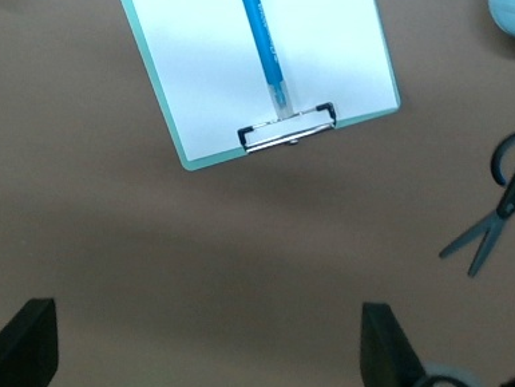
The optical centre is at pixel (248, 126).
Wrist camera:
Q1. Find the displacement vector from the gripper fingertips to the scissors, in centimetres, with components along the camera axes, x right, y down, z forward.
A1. (27.4, 1.1, 34.4)

